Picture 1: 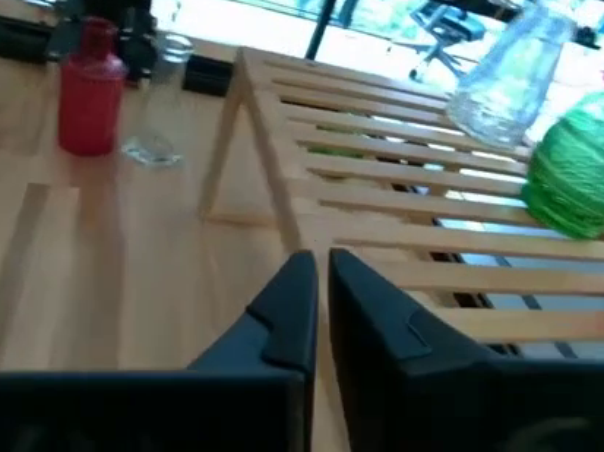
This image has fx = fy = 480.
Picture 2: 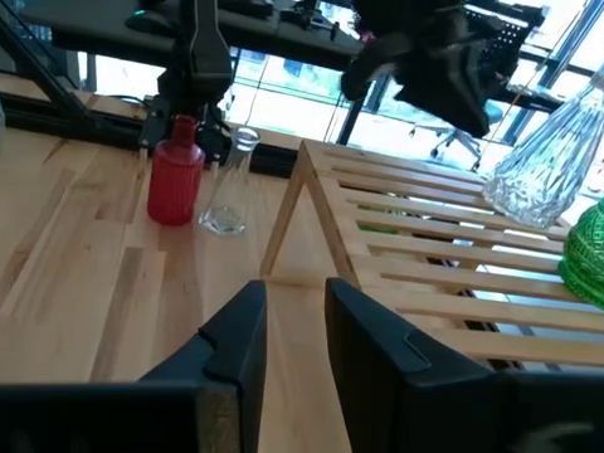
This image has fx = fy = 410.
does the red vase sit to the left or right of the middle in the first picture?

Left

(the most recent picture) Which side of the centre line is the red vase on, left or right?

Left

